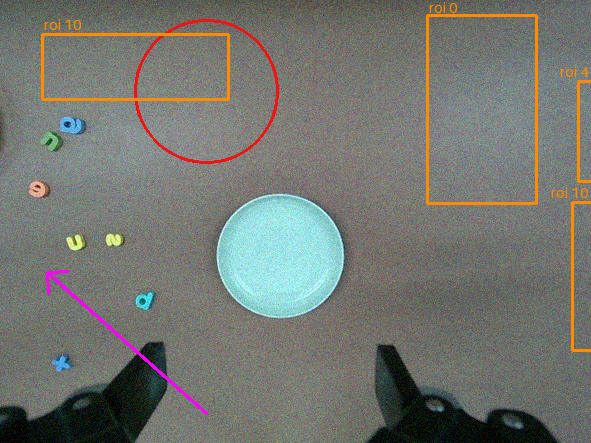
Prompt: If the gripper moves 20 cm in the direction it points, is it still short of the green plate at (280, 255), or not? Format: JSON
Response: {"estimate": true}

